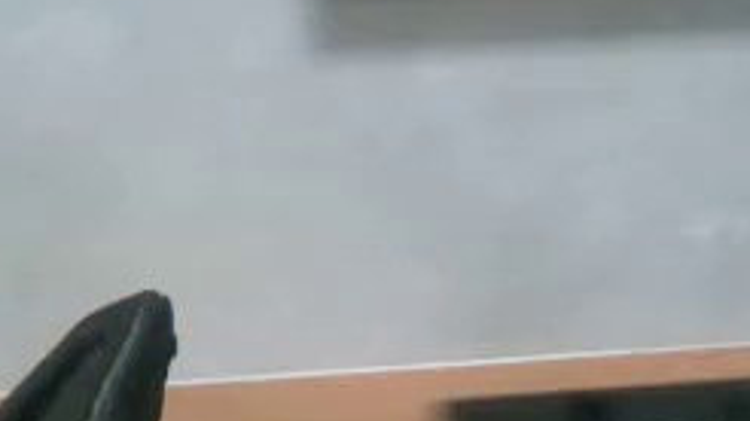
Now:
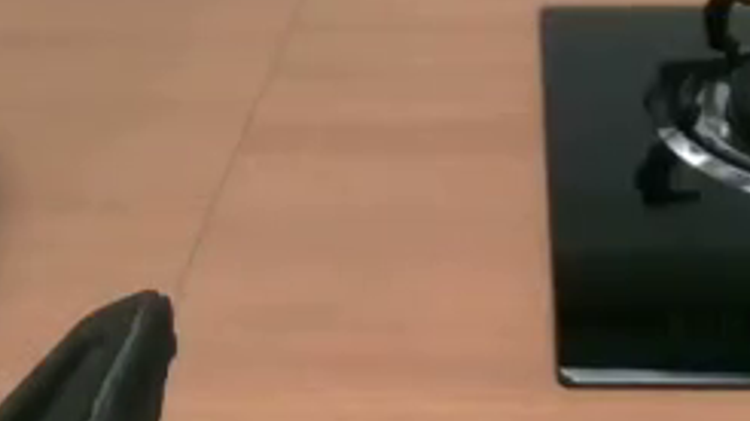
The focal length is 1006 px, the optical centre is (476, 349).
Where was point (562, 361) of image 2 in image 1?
out of view
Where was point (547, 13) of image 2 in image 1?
out of view
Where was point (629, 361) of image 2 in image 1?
out of view
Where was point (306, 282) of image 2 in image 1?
out of view
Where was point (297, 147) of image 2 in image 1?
out of view
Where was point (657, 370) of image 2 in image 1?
out of view
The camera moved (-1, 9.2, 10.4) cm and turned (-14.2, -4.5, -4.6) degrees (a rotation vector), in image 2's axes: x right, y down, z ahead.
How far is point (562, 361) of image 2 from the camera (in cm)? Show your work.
In image 1: out of view, so can't triangulate
Depth ≈ 45.4 cm
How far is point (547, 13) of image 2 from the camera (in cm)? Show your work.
In image 1: out of view, so can't triangulate
Depth ≈ 70.1 cm
